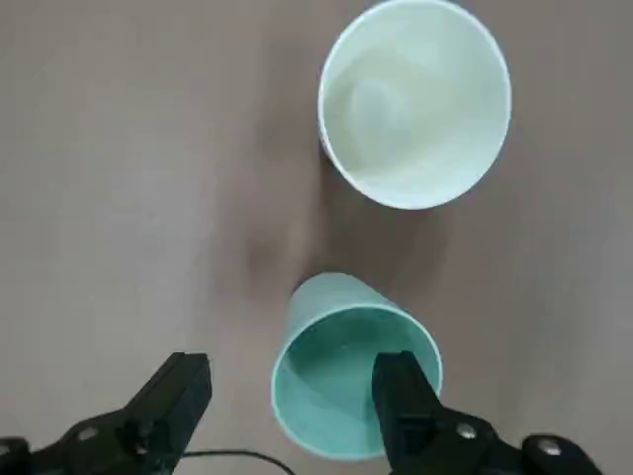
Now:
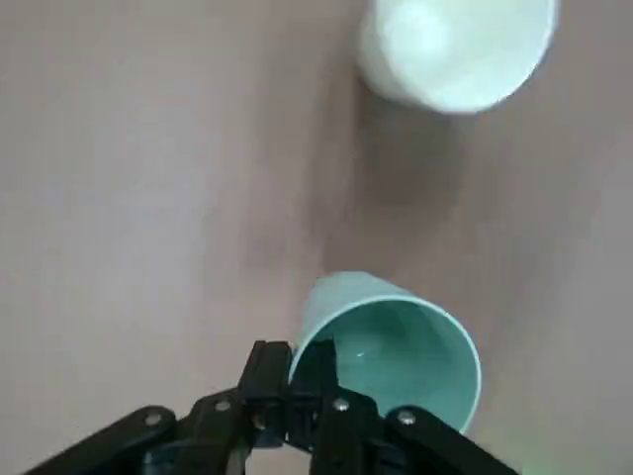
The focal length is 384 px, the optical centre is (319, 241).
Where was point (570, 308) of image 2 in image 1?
[575, 373]
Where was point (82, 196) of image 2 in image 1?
[47, 292]
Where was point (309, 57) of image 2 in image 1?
[272, 139]
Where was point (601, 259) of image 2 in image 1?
[604, 320]
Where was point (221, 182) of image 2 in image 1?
[189, 269]
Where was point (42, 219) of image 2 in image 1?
[6, 317]
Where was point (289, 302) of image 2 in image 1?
[269, 386]
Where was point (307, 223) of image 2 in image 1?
[282, 304]
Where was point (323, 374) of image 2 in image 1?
on the gripper
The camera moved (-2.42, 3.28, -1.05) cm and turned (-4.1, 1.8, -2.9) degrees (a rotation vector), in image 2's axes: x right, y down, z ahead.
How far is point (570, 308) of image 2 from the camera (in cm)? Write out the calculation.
Match in image 1: (575, 373)
Lens distortion: small
With the camera's turn undone = (575, 373) rotated by (4.1, -1.8, 2.9) degrees = (547, 353)
Parallax in y = 353 − 308 = 45 px
Pixels from centre = 353 − 241 = 112 px
Depth = (focal length × move down − pixels from centre × move ahead) / parallax = (384 × 3.28 − 112 × (-1.05)) / 45 = (1259.52 − (-117.6)) / 45 = 1377.12 / 45 = 30.6 cm
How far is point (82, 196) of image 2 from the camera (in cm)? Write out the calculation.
Match in image 1: (47, 292)
Lens distortion: small
With the camera's turn undone = (47, 292) rotated by (4.1, -1.8, 2.9) degrees = (29, 251)
Parallax in y = 251 − 196 = 55 px
Pixels from centre = 251 − 241 = 10 px
Depth = (focal length × move down − pixels from centre × move ahead) / parallax = (384 × 3.28 − 10 × (-1.05)) / 55 = (1259.52 − (-10.5)) / 55 = 1270.02 / 55 = 23.1 cm
